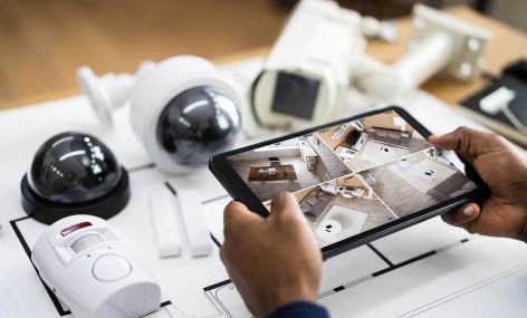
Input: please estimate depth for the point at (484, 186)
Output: The point at (484, 186) sits 951 millimeters from the camera.
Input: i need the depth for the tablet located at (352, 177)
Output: By my estimate, the tablet located at (352, 177) is 928 millimeters from the camera.
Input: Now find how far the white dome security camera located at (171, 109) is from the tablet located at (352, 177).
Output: In the real scene, the tablet located at (352, 177) and the white dome security camera located at (171, 109) are separated by 211 millimeters, point to point.
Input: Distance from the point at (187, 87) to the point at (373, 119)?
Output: In the real scene, the point at (373, 119) and the point at (187, 87) are separated by 196 millimeters, point to point.
